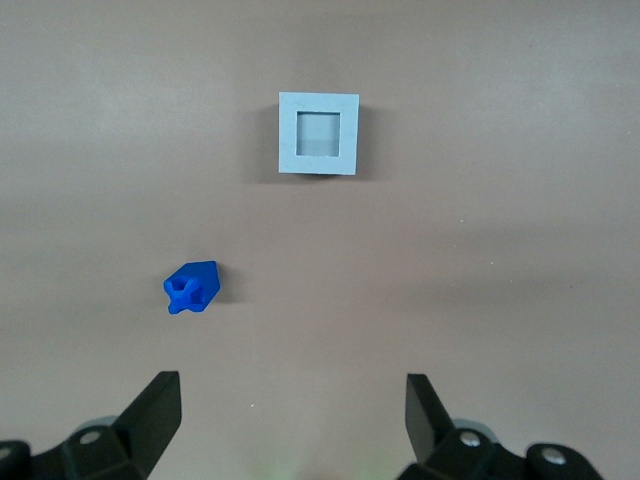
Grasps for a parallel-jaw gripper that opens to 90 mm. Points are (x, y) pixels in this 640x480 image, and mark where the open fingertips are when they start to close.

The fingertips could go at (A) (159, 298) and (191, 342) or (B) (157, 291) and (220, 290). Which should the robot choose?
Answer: B

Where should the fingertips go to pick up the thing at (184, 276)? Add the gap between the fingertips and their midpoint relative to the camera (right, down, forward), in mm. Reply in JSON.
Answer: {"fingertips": [[173, 267], [203, 314]], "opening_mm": 74, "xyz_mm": [-179, 67, 506]}

